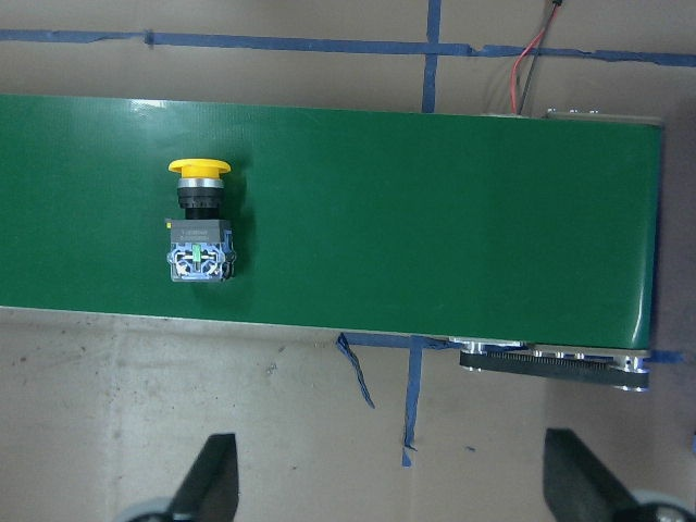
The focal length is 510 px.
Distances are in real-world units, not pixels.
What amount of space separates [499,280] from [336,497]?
0.749ft

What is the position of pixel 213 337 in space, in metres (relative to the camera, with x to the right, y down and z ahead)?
(-0.114, 0.064, 0.423)

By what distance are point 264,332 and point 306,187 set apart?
13.8 cm

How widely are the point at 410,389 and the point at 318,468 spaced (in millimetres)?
101

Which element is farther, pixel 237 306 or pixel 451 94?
pixel 451 94

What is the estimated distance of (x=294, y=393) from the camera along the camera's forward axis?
1.381 ft

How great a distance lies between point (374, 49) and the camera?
417mm

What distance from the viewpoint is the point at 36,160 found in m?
0.357

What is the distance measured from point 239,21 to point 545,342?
34.8 cm

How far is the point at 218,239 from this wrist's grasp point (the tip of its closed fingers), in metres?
0.209

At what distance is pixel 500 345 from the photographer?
36.3 centimetres

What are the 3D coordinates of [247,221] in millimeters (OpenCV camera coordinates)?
(-71, -28, 351)

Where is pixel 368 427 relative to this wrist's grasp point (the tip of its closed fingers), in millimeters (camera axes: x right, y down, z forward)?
(3, 81, 259)

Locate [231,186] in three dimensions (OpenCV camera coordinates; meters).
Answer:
(-0.083, -0.052, 0.352)

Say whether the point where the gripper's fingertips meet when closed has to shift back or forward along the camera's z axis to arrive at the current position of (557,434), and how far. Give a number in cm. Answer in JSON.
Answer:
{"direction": "back", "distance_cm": 2.3}

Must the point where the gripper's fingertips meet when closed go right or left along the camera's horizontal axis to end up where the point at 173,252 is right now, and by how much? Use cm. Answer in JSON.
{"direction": "left", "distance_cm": 12.7}

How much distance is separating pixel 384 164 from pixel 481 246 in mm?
87

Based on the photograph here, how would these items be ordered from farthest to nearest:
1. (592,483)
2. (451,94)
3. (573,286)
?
1. (451,94)
2. (573,286)
3. (592,483)

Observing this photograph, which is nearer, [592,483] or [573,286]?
[592,483]

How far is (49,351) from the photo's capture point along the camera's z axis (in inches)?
16.84

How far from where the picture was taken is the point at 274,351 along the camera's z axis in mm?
421

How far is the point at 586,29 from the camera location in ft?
1.345

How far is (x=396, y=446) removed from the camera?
0.418 m

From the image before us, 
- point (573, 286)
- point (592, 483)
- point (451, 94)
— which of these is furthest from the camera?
point (451, 94)

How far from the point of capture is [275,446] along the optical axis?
42.2 cm

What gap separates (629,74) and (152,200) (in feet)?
1.261
